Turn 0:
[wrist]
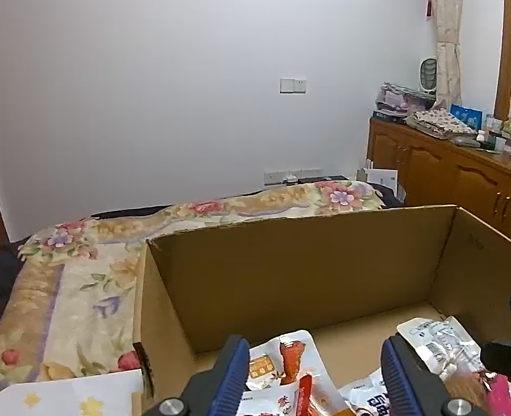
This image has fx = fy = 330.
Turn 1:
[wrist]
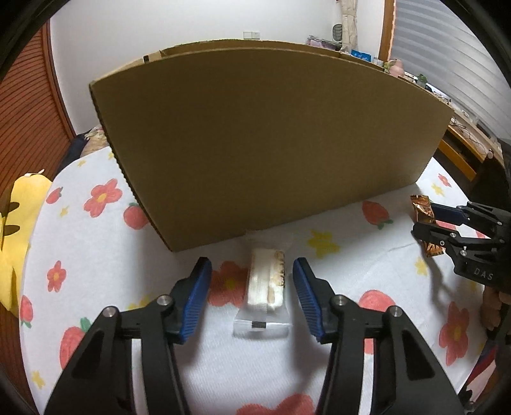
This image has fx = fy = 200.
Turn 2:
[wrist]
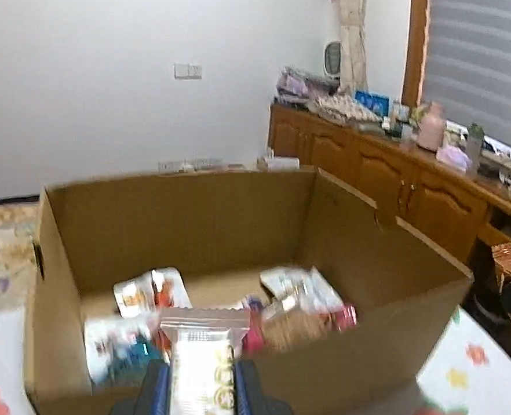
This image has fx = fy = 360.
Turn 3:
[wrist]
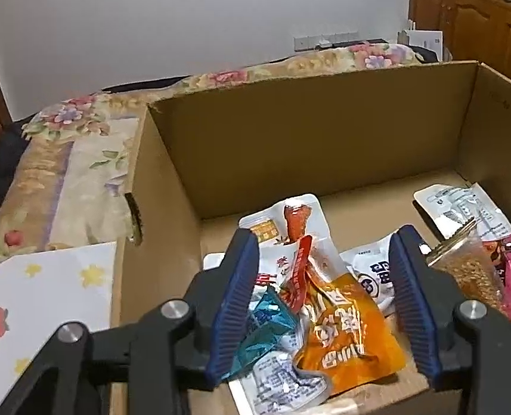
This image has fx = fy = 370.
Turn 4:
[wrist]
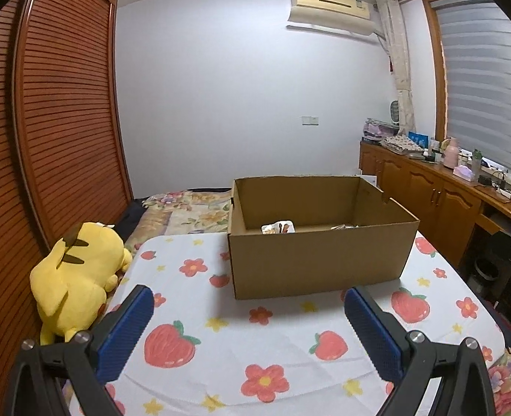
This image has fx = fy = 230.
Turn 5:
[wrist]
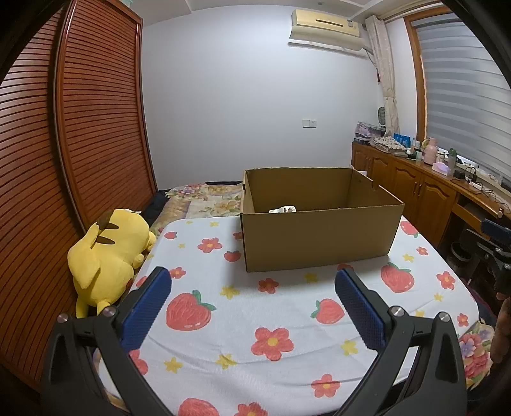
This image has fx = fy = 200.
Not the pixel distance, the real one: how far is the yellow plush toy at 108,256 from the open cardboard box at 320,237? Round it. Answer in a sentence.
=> The distance is about 63 cm.
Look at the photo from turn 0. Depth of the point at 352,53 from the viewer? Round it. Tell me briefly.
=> Estimated at 192 cm.
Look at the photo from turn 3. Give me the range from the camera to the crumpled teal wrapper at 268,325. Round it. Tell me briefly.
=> Estimated at 22 cm.
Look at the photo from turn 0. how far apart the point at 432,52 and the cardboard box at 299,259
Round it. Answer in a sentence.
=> That's roughly 236 cm.
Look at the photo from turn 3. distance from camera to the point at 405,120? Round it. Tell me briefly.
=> Roughly 31 cm.
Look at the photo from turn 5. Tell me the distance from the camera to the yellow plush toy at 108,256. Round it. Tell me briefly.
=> 51 cm from the camera.
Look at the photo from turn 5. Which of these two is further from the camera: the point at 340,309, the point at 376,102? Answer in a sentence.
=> It would be the point at 376,102.
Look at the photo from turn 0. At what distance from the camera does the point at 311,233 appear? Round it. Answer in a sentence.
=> The camera is 27 cm from the point at 311,233.
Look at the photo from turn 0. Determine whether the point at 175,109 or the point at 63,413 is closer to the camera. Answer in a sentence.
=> Pretty sure it's the point at 63,413.
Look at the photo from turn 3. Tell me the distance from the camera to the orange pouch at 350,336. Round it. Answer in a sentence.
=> The orange pouch at 350,336 sits about 22 cm away.
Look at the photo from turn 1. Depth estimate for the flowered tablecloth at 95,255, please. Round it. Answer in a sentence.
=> It's about 13 cm away.
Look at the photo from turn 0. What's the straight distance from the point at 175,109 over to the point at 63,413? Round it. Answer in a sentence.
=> I get 178 cm.
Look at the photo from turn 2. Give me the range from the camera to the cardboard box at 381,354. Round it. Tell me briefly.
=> 21 cm, roughly.
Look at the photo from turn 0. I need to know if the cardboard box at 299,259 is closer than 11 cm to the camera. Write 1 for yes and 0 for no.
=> 0
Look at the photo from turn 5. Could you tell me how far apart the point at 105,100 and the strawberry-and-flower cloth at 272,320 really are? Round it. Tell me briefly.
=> About 107 cm apart.
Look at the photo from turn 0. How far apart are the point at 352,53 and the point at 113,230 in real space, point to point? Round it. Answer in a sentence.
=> I get 177 cm.
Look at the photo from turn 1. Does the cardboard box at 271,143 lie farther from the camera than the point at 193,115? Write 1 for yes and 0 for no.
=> 1
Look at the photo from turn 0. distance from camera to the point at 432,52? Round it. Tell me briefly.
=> Roughly 192 cm from the viewpoint.
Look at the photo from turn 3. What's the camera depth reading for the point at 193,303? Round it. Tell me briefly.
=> Maybe 9 cm.
